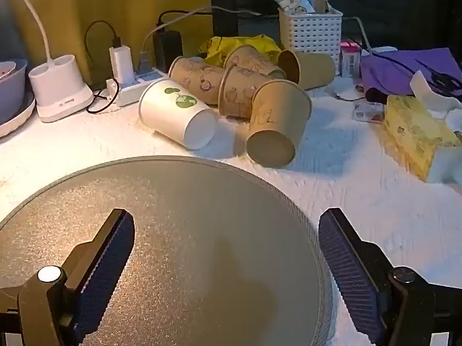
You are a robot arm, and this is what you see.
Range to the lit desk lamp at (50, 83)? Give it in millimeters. 455 millimeters
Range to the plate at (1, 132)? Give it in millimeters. 387 millimeters
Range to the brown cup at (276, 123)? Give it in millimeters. 301 millimeters
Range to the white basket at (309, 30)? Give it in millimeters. 483 millimeters
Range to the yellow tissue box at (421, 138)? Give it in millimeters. 280 millimeters
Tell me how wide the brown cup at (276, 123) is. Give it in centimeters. 5.8 centimeters
